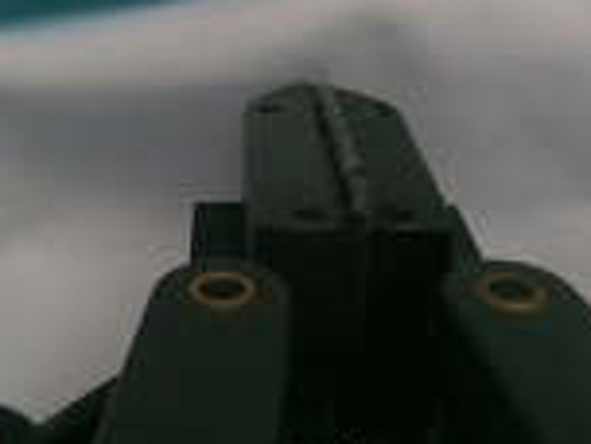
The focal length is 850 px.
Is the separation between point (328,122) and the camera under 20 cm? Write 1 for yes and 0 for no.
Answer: 1
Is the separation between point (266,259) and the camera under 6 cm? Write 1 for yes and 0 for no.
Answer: 0
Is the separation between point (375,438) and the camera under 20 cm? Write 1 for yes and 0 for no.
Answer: 1
